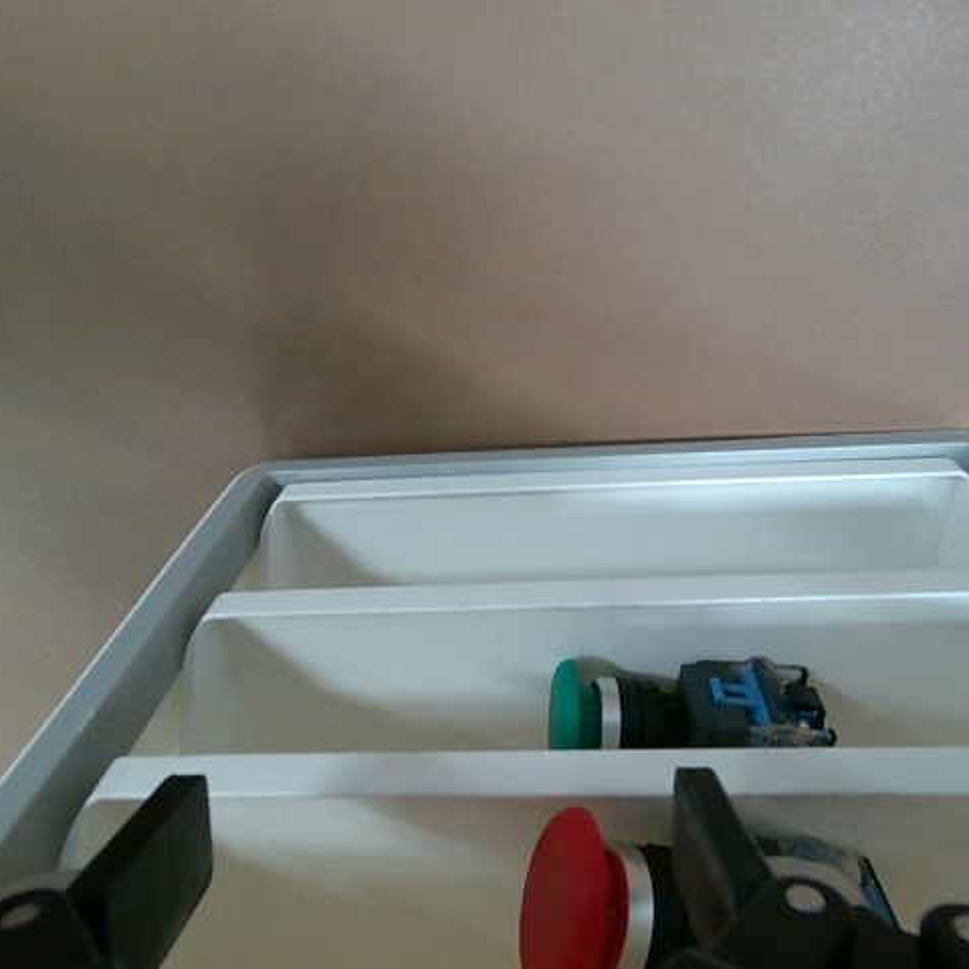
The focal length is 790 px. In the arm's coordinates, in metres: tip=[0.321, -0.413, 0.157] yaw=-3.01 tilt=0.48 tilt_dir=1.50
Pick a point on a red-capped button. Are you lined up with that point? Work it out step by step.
Red-capped button: at (570, 889)
Spot straight below the gripper: (443, 789)
Error right in the picture ~ 0.027 m
Error up in the picture ~ -0.008 m
Picture right, in the arm's axes = (cos(yaw), sin(yaw)) = (cos(-3.01), sin(-3.01)) = (-0.991, -0.131)
Picture up, in the arm's axes = (-sin(yaw), cos(yaw)) = (0.131, -0.991)
Move = error right * picture right + error up * picture up = 0.027 * (-0.991, -0.131) + (-0.008) * (0.131, -0.991) = (-0.028, 0.004) m
Target = tip + move = (0.321, -0.413) + (-0.028, 0.004) = (0.293, -0.409) m
Distance to move = sqrt((-0.028)**2 + 0.004**2) = 0.028 m
Lined up (within 0.02 m)? 0.028 >= 0.02, so no
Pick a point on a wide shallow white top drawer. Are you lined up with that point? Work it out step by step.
Wide shallow white top drawer: at (507, 798)
Spot straight below the gripper: (443, 789)
Error right in the picture ~ 0.014 m
Error up in the picture ~ 0.000 m
Picture right, in the arm's axes = (cos(yaw), sin(yaw)) = (cos(-3.01), sin(-3.01)) = (-0.991, -0.131)
Picture up, in the arm's axes = (-sin(yaw), cos(yaw)) = (0.131, -0.991)
Move = error right * picture right + error up * picture up = 0.014 * (-0.991, -0.131) + 0.000 * (0.131, -0.991) = (-0.014, -0.002) m
Target = tip + move = (0.321, -0.413) + (-0.014, -0.002) = (0.307, -0.415) m
Distance to move = sqrt((-0.014)**2 + (-0.002)**2) = 0.014 m
Lined up (within 0.02 m)? 0.014 < 0.02, so yes
